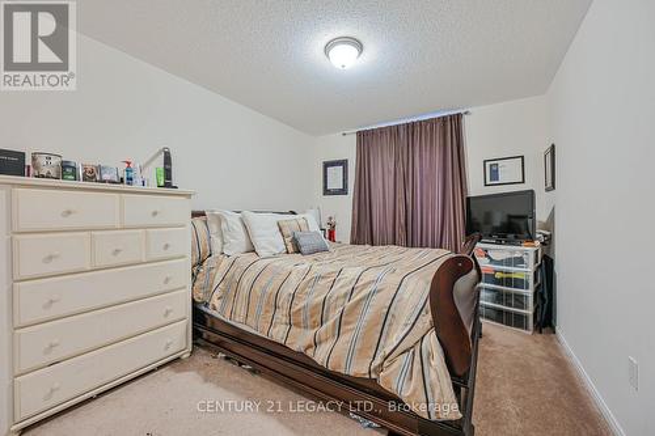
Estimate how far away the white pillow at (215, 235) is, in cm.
242.6
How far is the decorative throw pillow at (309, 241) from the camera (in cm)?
256.2
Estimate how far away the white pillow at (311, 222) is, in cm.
292.9
